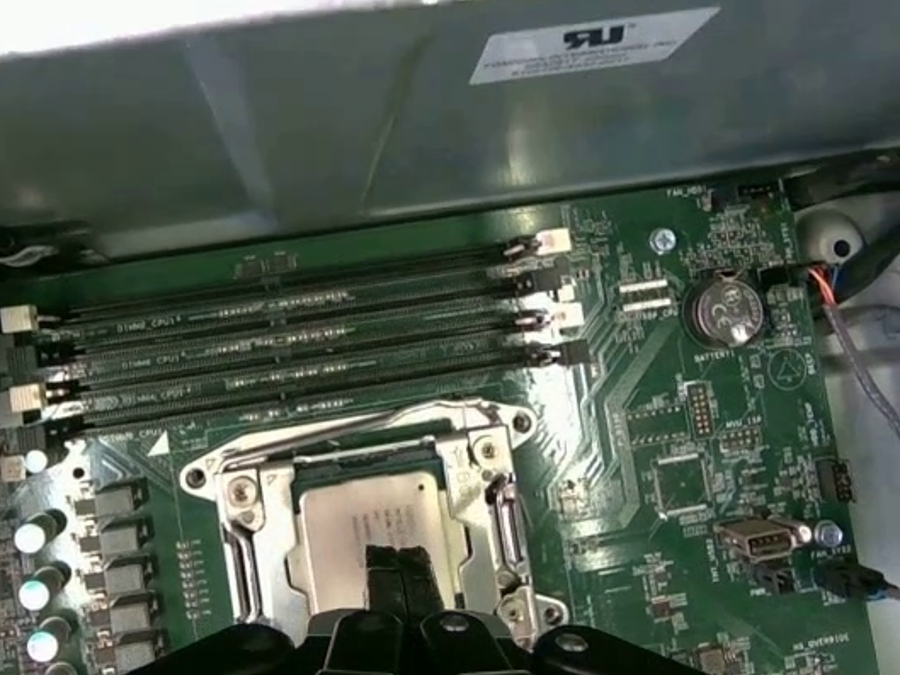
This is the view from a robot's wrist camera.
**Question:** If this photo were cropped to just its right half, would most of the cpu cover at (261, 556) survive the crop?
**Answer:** no

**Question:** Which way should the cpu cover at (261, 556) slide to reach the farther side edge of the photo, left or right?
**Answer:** right

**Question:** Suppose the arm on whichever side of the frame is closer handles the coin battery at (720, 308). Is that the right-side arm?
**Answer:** yes

